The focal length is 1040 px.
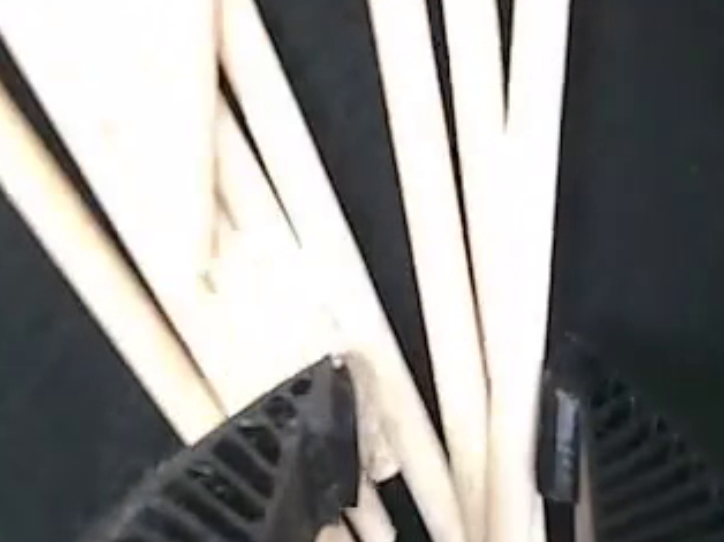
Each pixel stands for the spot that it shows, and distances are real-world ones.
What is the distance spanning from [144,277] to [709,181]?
0.068 m

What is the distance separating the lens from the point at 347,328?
124 mm

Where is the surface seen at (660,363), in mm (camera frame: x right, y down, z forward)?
(37, 12, 128)

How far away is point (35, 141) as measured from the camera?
118 millimetres

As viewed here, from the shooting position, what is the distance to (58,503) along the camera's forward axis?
13.0 cm

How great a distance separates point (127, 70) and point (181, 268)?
23 mm

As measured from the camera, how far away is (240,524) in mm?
102

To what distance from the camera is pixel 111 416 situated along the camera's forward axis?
0.128 m

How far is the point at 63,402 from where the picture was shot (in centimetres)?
12.7

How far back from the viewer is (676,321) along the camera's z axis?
0.416 feet

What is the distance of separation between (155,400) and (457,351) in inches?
1.44

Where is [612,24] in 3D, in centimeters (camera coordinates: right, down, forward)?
(2.8, -2.8, 11.7)

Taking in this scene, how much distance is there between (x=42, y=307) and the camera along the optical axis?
0.407ft

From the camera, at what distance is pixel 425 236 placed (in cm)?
12.1

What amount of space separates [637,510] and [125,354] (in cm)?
6.1

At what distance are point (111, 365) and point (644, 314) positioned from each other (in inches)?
2.53

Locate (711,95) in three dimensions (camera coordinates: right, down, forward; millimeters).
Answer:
(41, -20, 120)

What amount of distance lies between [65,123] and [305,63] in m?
0.027
